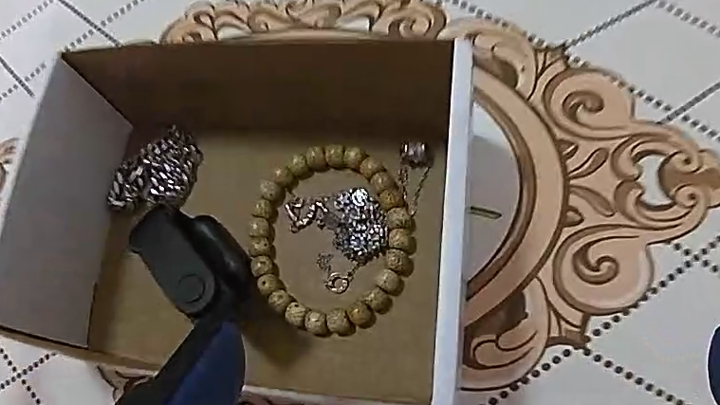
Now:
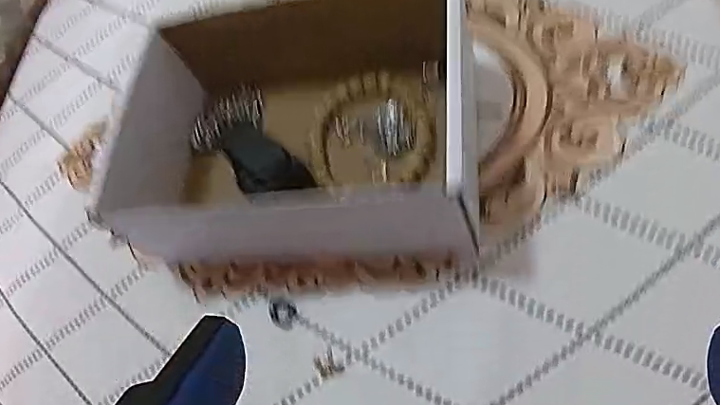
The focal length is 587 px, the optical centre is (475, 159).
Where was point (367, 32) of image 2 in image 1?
[335, 91]
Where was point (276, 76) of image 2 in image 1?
[215, 121]
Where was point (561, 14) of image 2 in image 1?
[589, 77]
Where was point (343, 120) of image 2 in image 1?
[297, 196]
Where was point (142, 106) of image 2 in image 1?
[42, 161]
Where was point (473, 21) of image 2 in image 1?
[477, 77]
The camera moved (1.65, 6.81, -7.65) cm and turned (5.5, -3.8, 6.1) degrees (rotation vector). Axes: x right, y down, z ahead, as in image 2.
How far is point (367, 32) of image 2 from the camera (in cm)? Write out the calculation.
Same point in image 1: (335, 91)
Lens distortion: small
Without the rotation = (335, 91) rotated by (-5.5, 3.8, -6.1) degrees = (373, 161)
Disparity in y = 161 - 32 = 129 px
Pixels from centre = 161 - 159 = 2 px
Depth = (focal length * move down - pixels from centre * move ahead) / disparity = (587 * 6.81 - 2 * (-7.65)) / 129 = (3997.47 - (-15.3)) / 129 = 4012.77 / 129 = 31.1 cm
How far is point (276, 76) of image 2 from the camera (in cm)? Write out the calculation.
Same point in image 1: (215, 121)
Lens distortion: too large to triangulate
Depth ~ 33.4 cm
